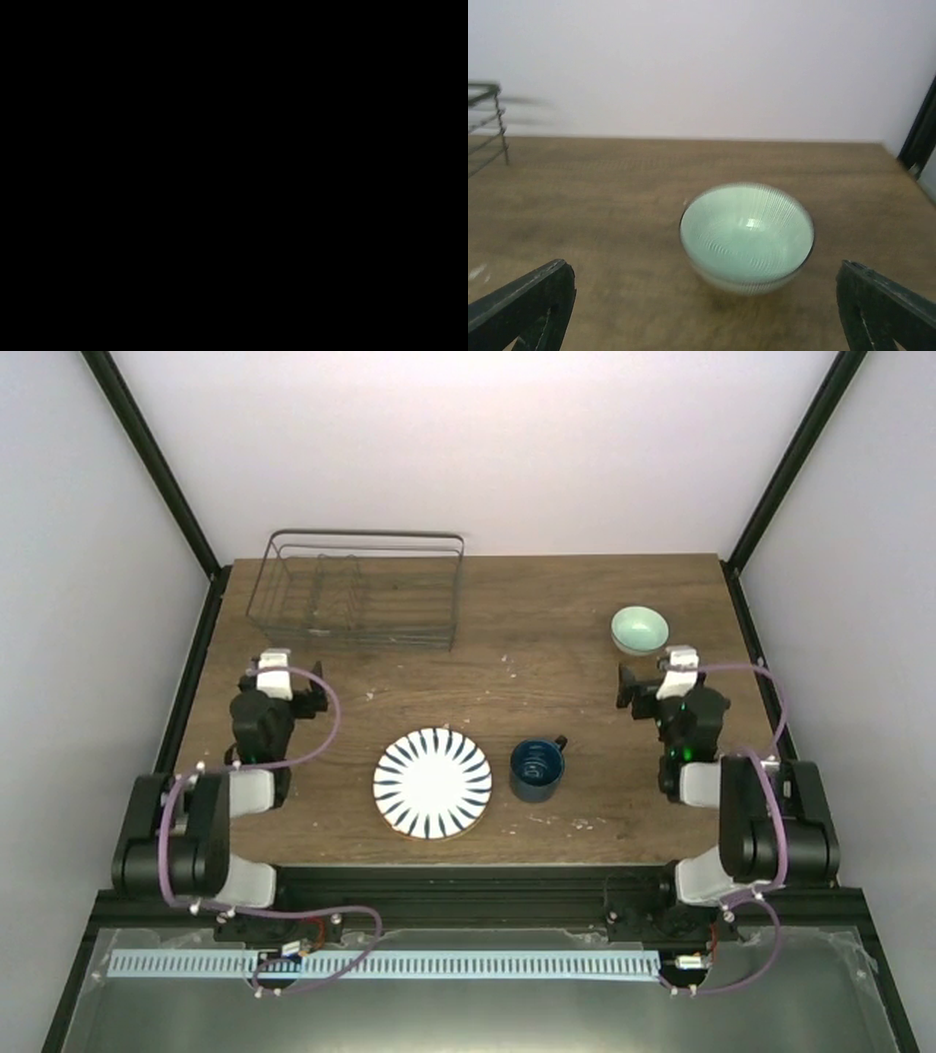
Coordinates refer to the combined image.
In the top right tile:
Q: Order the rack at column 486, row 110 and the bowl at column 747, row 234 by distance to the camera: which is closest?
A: Of the rack at column 486, row 110 and the bowl at column 747, row 234, the camera is closer to the bowl.
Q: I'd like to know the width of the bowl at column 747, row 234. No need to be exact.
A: The span of the bowl at column 747, row 234 from edge to edge is 109 millimetres.
